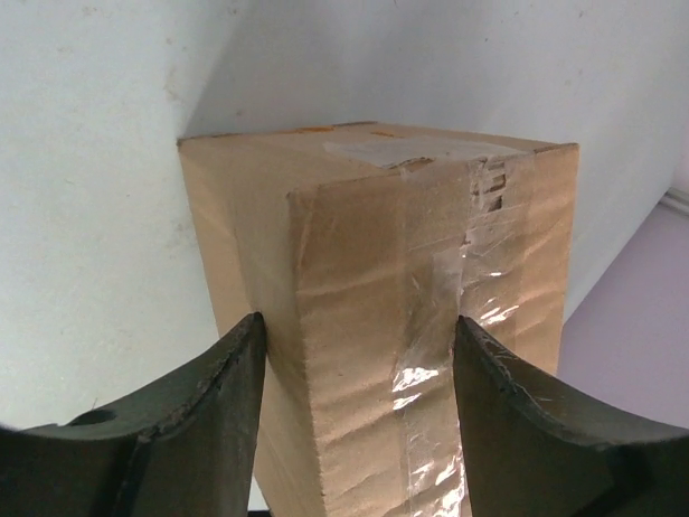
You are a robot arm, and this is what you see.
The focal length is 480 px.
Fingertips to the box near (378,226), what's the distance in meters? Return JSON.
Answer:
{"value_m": 0.046}
